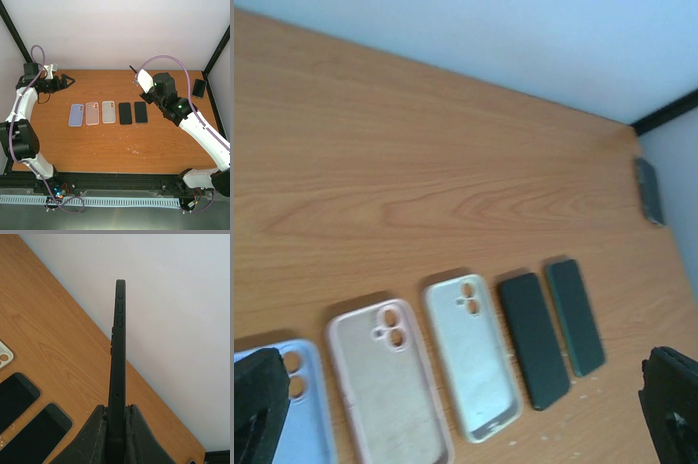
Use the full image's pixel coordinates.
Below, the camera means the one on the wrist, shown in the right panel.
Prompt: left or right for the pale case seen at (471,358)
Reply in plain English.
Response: The answer is right.

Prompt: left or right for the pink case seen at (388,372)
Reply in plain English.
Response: The answer is left.

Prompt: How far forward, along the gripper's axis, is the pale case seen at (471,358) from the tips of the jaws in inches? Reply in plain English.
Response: 8.6 in or so.

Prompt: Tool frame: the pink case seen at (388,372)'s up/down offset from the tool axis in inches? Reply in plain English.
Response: Move 6.6 in down.

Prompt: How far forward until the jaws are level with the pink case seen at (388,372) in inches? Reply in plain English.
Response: 6.6 in from the fingertips.

